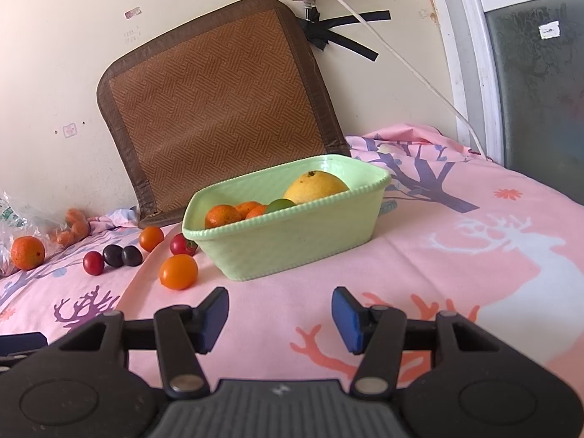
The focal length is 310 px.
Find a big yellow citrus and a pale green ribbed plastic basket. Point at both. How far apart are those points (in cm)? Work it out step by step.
Big yellow citrus: at (315, 188), depth ≈ 24.4 cm
Pale green ribbed plastic basket: at (299, 244), depth ≈ 23.3 cm
Gap across the image ≈ 4.5 cm
Depth gap = 24.4 - 23.3 = 1.1 cm
Straight-line distance = √(gap across the image² + depth gap²) = √(4.5² + 1.1²) = 4.6 cm
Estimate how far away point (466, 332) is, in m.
0.073
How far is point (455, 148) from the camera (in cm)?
45.7
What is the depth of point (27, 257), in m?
0.410
